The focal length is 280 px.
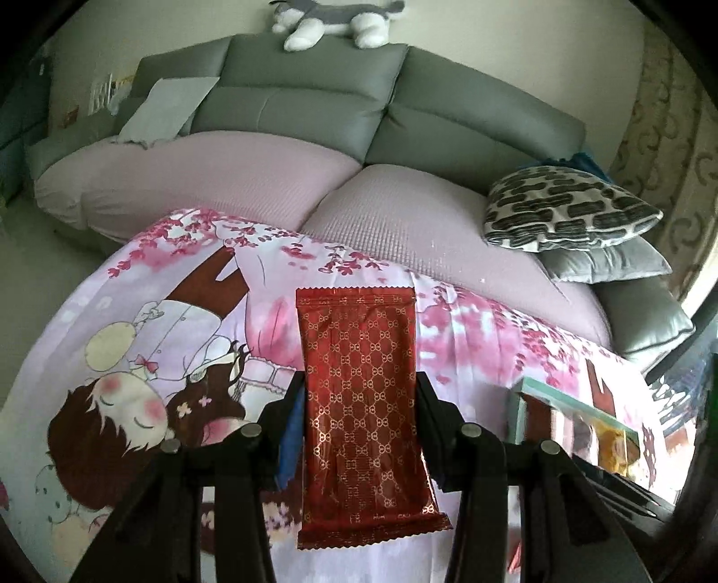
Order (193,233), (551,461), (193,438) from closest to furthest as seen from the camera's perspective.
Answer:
1. (551,461)
2. (193,438)
3. (193,233)

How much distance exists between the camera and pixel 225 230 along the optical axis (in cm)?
37.0

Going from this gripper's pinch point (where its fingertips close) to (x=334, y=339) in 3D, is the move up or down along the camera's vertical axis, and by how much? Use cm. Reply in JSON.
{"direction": "up", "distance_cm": 2.3}

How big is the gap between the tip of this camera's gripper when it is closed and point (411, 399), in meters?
0.04

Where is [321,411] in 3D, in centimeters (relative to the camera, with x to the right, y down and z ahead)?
(-1.3, 3.8, 9.6)

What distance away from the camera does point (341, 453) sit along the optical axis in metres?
0.09

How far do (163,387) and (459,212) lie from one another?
63.3 centimetres

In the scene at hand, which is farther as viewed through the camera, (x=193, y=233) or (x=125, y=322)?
(x=193, y=233)

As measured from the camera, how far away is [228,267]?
31.5cm

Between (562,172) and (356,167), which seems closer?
(562,172)

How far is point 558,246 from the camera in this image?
0.45m

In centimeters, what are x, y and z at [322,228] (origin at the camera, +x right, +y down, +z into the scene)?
(-6.2, -14.4, 47.4)

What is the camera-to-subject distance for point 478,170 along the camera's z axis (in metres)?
0.78

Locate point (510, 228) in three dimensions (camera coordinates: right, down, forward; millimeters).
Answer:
(319, -168, 494)

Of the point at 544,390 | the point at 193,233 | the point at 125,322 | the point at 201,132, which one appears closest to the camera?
the point at 125,322

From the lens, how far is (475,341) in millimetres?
331

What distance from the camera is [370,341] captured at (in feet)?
0.34

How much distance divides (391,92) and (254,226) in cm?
82.9

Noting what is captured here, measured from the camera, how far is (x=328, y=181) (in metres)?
0.65

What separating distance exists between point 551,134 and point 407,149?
1.951ft

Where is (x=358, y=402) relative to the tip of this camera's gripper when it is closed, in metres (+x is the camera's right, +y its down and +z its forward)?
(0.001, 0.000, -0.033)

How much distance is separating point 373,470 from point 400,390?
0.03 meters

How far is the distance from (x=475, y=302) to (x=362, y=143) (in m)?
0.74

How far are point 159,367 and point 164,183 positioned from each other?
0.52 meters

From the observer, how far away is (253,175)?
1.830 feet

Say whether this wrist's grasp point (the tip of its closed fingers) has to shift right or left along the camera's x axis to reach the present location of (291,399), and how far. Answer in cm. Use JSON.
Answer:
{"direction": "left", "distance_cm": 2.3}

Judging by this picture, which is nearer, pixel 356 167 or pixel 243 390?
pixel 243 390
